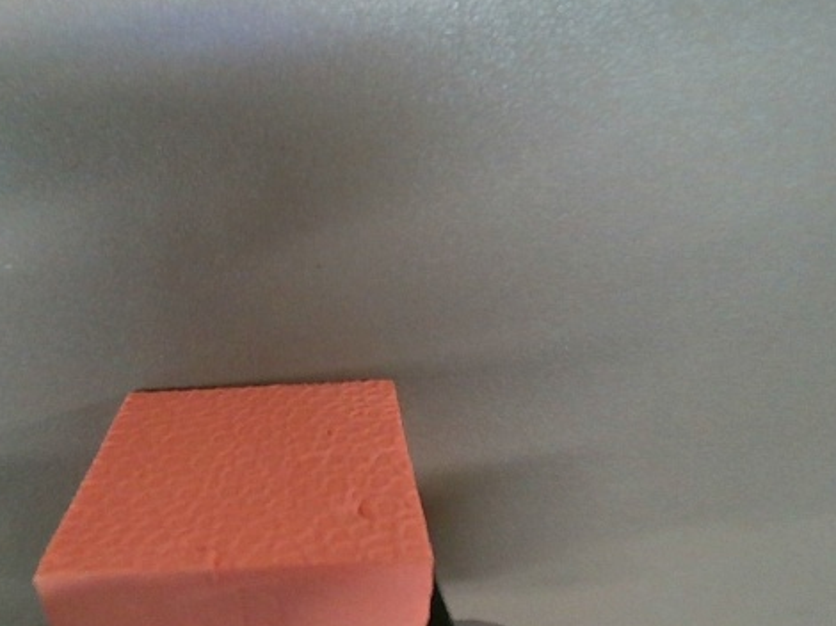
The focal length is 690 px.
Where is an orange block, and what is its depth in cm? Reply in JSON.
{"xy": [235, 569], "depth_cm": 10.1}
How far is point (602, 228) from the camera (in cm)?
14.1
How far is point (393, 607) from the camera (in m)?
0.105
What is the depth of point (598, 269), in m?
0.144
